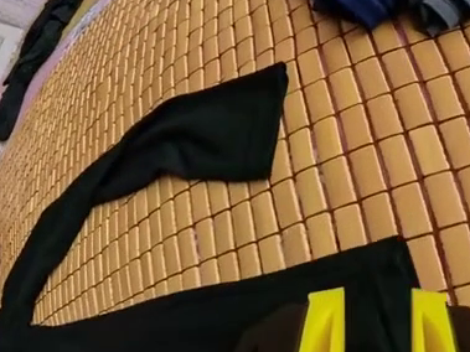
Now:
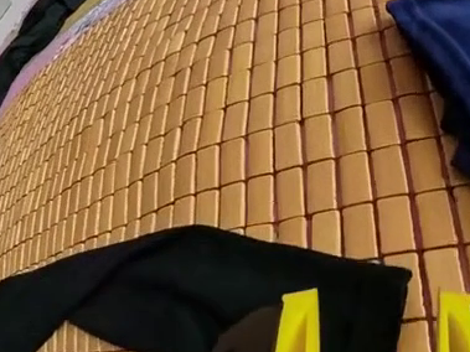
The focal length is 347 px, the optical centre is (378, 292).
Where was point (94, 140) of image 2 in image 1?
[106, 90]
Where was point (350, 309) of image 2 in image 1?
[258, 100]
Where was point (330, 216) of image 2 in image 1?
[249, 63]
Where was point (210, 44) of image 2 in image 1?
[176, 4]
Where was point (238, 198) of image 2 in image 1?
[199, 76]
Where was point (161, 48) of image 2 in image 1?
[144, 19]
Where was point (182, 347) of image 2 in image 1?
[166, 166]
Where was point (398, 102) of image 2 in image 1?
out of view
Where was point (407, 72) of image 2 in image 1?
out of view
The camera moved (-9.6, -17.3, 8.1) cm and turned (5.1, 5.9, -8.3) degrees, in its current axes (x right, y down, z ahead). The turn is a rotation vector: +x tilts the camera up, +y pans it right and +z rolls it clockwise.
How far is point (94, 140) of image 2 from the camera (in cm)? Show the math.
In image 1: (106, 90)
Lens distortion: too large to triangulate
Estimated depth ≈ 29.8 cm
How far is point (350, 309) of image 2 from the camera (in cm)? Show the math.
In image 1: (258, 100)
Lens distortion: too large to triangulate
Estimated depth ≈ 19.7 cm
